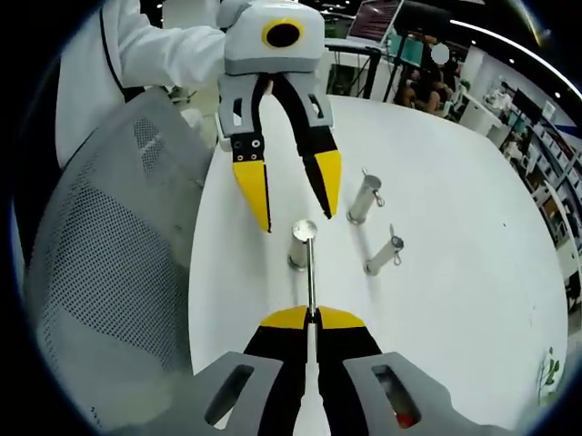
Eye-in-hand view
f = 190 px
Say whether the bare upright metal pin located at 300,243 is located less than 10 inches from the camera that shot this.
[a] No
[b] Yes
[b] Yes
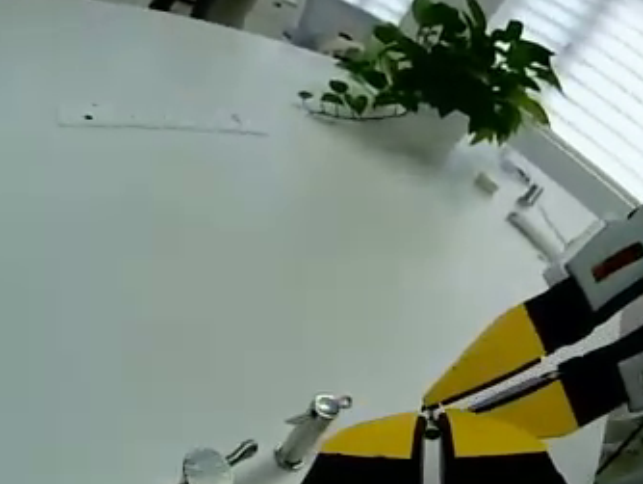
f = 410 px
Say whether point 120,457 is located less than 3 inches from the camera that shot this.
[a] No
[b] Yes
[a] No
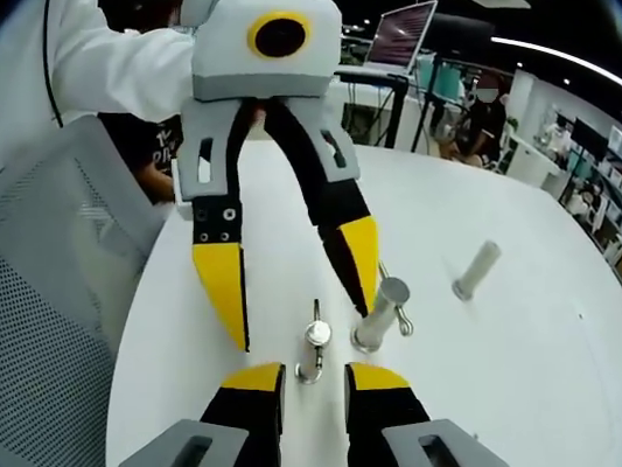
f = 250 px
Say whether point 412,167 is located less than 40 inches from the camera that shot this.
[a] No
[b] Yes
[b] Yes
